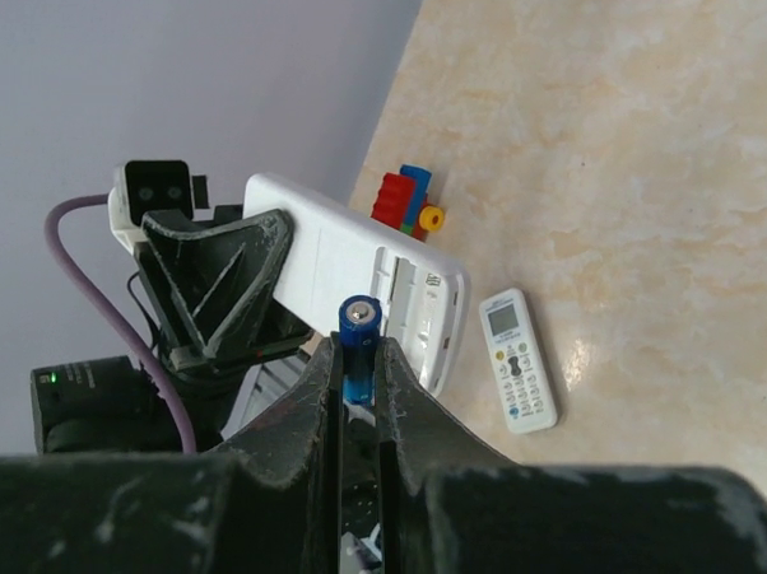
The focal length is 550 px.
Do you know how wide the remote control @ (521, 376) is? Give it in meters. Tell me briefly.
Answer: The span of the remote control @ (521, 376) from edge to edge is 0.05 m.
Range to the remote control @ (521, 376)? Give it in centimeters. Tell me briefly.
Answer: The range from the camera to the remote control @ (521, 376) is 50 cm.
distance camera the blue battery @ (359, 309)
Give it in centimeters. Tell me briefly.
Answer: The z-distance from the camera to the blue battery @ (359, 309) is 14 cm.
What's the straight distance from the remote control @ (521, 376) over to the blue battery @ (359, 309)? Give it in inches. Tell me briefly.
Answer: Measured point to point, the remote control @ (521, 376) and the blue battery @ (359, 309) are 16 in apart.
